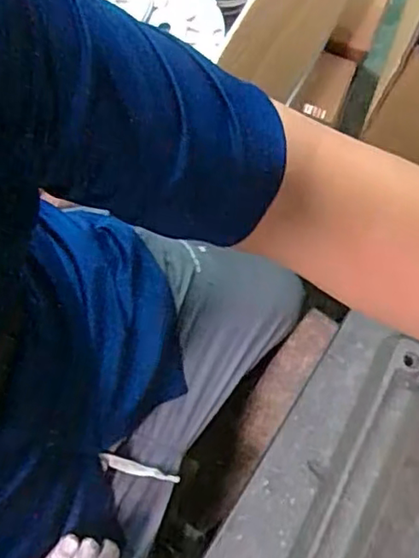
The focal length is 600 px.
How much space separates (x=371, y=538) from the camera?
58.0 centimetres

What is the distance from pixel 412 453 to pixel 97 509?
0.989 ft

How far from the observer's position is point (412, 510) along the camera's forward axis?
58.6 cm

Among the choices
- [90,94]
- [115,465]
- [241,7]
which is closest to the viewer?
[90,94]

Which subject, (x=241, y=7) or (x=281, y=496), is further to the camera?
(x=241, y=7)

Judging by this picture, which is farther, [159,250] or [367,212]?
[159,250]

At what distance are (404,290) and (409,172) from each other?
0.06 meters

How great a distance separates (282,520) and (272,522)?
0.035 ft

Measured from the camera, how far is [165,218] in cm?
31.3

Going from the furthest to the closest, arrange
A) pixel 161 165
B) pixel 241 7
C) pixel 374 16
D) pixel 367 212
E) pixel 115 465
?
pixel 374 16 → pixel 241 7 → pixel 115 465 → pixel 367 212 → pixel 161 165

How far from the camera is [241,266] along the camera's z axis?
2.286 feet

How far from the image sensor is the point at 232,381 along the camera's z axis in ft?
2.36

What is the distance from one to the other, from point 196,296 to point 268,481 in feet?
0.66

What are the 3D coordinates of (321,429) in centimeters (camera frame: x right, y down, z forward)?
(11.5, 15.5, 66.4)

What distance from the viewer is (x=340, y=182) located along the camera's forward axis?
0.30 metres

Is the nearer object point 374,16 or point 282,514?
point 282,514

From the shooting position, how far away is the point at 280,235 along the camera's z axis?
0.33 meters

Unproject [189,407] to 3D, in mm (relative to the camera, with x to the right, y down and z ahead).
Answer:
(-24, 138, 677)

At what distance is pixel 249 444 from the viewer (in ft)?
3.32

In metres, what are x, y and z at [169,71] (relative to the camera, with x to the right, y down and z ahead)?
(-0.019, -0.097, 0.269)

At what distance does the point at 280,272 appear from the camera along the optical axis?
73.7cm

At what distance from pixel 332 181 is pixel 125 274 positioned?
1.062ft

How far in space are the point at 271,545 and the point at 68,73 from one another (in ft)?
1.78
